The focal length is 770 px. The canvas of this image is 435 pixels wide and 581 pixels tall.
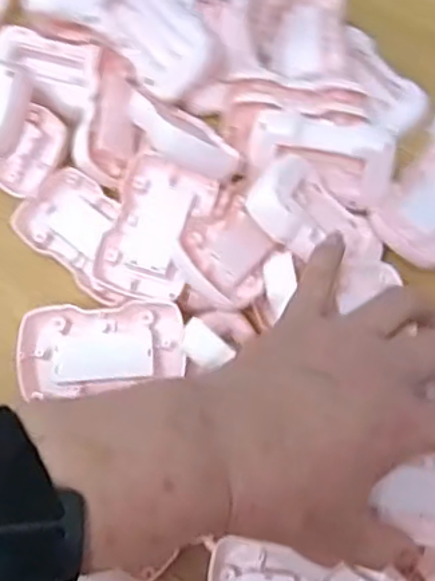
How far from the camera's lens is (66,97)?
1.635ft

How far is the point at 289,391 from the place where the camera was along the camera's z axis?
0.311 m

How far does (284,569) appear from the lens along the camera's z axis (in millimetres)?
386

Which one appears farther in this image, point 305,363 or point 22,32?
point 22,32

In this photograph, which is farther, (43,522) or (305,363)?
(305,363)

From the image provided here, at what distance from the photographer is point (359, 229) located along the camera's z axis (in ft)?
1.494

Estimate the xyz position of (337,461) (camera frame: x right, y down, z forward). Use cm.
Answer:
(4.8, 6.8, 30.7)

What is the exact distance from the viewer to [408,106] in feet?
1.626

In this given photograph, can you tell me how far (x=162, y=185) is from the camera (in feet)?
1.510

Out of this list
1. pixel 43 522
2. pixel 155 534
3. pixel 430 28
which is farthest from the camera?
pixel 430 28

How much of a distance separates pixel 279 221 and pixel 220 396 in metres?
0.152

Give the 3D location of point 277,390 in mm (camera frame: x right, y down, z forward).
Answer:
(24, 40, 310)

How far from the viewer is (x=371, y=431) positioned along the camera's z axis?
1.023 feet

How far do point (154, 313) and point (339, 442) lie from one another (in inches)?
6.31

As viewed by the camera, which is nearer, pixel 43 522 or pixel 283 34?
pixel 43 522

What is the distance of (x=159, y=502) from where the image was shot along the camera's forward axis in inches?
10.53

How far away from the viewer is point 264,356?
32.3cm

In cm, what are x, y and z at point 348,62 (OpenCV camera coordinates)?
(8.5, -14.7, 49.8)

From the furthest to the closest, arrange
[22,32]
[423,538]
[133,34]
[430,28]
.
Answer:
[430,28]
[22,32]
[133,34]
[423,538]

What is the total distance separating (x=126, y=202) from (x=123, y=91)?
0.245 ft

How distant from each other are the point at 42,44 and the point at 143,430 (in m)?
0.335

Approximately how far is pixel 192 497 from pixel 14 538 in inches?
2.53

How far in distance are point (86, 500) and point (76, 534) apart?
0.038 ft
